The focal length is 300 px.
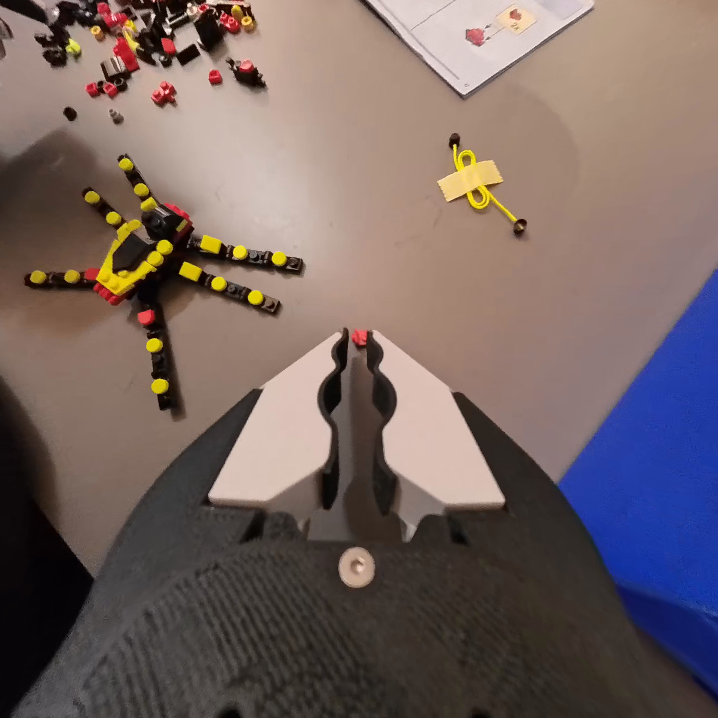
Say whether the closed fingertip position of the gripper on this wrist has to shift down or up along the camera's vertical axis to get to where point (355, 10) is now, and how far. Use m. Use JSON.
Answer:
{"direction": "up", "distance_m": 0.228}

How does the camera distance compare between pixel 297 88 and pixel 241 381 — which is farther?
pixel 297 88

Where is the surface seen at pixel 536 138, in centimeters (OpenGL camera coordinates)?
(10.5, 13.1, -17.8)

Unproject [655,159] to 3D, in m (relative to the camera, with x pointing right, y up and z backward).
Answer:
(0.165, 0.111, -0.168)

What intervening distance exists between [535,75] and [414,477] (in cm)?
25.3

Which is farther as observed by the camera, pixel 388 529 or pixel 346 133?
pixel 346 133

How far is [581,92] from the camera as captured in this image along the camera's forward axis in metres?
0.181

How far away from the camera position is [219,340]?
17.4 cm

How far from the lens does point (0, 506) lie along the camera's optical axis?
0.165 metres

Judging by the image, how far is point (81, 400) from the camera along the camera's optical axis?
0.174m

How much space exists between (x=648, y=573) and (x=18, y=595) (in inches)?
10.68

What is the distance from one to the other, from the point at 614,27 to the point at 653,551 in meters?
0.290

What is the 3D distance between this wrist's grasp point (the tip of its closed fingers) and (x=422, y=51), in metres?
0.195

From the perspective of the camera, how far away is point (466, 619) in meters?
0.044

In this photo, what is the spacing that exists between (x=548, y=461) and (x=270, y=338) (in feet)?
0.513

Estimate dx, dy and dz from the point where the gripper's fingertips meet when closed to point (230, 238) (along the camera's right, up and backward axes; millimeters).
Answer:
(-79, 60, -33)

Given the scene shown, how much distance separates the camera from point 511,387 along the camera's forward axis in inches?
6.04

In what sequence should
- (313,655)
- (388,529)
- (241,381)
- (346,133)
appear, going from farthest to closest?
(346,133) → (241,381) → (388,529) → (313,655)

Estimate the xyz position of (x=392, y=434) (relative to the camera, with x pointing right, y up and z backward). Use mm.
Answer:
(9, -20, -79)

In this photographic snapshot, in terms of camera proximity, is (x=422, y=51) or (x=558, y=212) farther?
(x=422, y=51)

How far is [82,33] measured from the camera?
0.758 feet

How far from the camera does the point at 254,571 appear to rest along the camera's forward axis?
0.049 metres

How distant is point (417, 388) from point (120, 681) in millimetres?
82

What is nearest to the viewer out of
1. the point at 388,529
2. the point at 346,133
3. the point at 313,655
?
the point at 313,655

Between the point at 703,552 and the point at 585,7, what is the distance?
299mm

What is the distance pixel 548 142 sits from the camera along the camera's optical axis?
17.7cm

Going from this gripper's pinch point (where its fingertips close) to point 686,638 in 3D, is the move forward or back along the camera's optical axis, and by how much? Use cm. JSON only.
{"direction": "back", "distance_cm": 7.0}
